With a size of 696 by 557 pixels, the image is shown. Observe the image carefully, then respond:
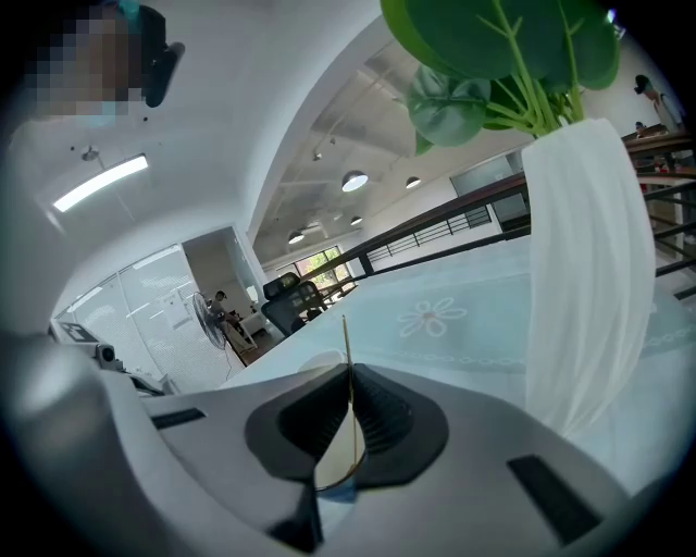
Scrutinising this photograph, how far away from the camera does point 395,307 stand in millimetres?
467

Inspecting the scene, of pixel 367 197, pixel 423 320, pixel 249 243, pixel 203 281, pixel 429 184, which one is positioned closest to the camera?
pixel 423 320

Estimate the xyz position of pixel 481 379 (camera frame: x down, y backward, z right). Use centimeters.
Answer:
(12.1, -15.1, 15.9)

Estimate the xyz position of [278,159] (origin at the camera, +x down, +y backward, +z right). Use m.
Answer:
(-1.237, -1.384, -0.734)

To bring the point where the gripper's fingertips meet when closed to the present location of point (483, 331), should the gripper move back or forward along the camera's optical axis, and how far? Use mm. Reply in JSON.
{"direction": "forward", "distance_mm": 110}

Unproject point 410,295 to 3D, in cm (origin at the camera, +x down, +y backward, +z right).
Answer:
(4.8, -49.6, 18.7)

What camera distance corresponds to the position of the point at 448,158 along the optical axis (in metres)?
4.298

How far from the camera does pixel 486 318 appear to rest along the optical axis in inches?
9.32

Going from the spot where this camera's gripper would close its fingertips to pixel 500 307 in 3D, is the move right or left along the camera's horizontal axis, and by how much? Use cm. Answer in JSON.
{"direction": "right", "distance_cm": 28.2}

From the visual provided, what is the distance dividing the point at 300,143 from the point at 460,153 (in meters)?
5.703

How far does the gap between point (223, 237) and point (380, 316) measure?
3.473m

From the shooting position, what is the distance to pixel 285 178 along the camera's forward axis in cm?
359.0

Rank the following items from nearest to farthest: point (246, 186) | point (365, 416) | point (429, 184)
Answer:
point (365, 416) → point (246, 186) → point (429, 184)

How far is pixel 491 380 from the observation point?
14.1 centimetres

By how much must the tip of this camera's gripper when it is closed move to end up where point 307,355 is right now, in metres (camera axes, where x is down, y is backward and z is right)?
(0.160, -0.326, -0.116)

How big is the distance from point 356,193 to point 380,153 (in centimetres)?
193.9

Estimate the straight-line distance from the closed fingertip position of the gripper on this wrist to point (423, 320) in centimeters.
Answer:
28.5

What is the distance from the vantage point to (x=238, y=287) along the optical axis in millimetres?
4156

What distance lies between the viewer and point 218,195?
7.533ft

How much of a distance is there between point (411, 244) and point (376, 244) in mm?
6119

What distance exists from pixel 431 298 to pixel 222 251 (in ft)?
17.317

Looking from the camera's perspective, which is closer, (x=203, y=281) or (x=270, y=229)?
(x=203, y=281)

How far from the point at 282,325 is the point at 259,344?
3455mm

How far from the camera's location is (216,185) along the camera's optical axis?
7.483 ft

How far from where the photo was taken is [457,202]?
2.218 ft

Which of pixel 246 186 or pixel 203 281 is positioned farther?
pixel 203 281

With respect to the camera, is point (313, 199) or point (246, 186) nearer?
point (246, 186)
